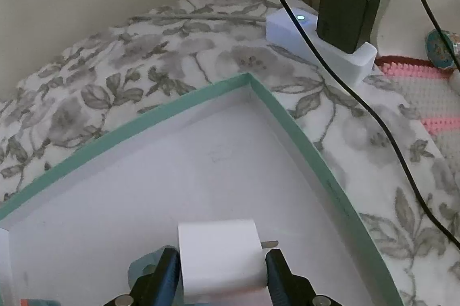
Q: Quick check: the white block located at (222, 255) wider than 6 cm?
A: No.
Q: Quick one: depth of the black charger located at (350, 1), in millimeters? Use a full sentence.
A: The range from the camera to the black charger located at (350, 1) is 131 mm.
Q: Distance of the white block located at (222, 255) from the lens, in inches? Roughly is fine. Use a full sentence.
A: In camera coordinates, the white block located at (222, 255) has a depth of 4 in.
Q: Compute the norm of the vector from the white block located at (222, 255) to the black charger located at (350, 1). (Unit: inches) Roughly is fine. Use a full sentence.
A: The direct distance between the white block located at (222, 255) and the black charger located at (350, 1) works out to 8 in.
